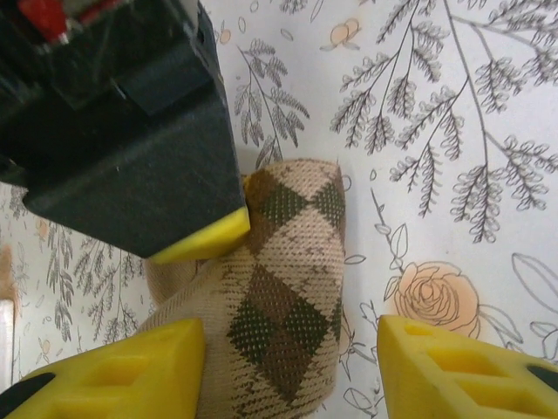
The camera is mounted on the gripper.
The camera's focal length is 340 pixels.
In the plane normal to the approach direction, the tool must move to align with the brown-and-tan diamond-checked fabric sock at <266, 300> by 7 millimeters left and 3 millimeters up.
The along-axis distance from the fingertips to the brown-and-tan diamond-checked fabric sock at <266, 300> works out to 10 millimeters.
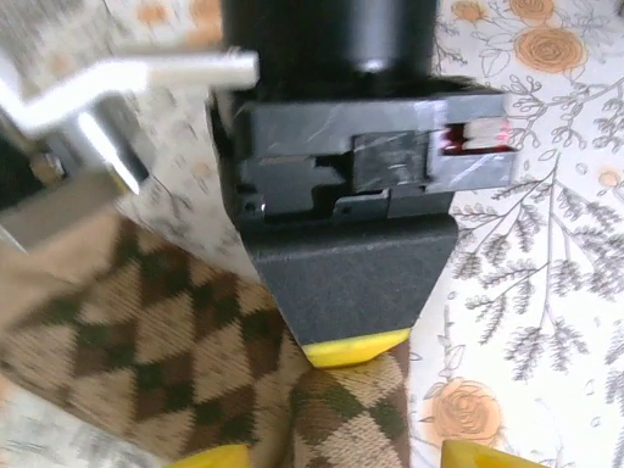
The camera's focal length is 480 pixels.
The along-axis distance from the fingertips to the brown-and-tan checked sock at <171, 352> works out to 90 millimeters.
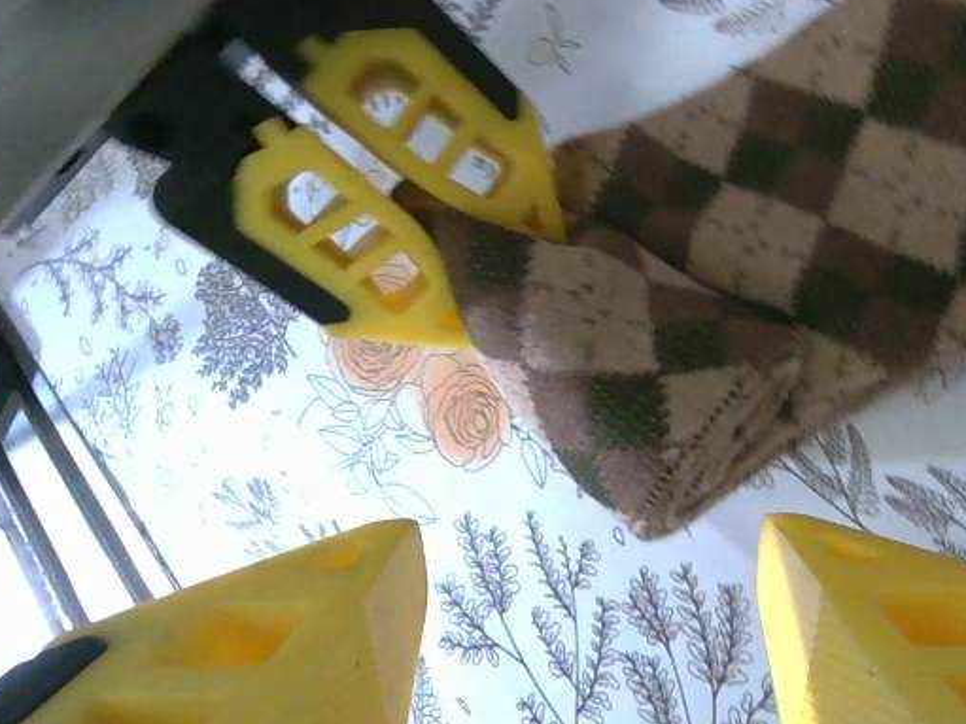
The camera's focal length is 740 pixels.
The along-axis distance from the fingertips to the brown-and-tan diamond-checked sock at <940, 178> works out to 61 millimeters.
